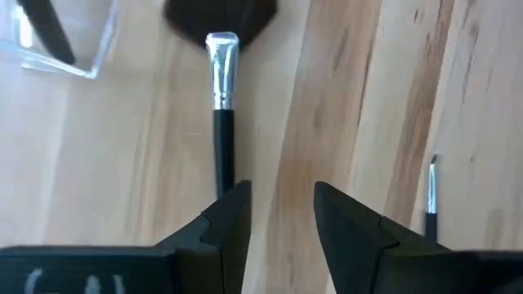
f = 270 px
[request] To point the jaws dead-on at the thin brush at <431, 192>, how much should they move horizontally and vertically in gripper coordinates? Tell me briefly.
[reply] Move the gripper 93 mm right and 25 mm down.
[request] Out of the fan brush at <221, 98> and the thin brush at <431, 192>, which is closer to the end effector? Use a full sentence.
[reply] Between the thin brush at <431, 192> and the fan brush at <221, 98>, the end-of-arm tool is nearest to the fan brush.
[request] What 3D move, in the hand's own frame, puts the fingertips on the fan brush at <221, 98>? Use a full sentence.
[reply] Move the gripper 35 mm left, 30 mm up and 62 mm forward.
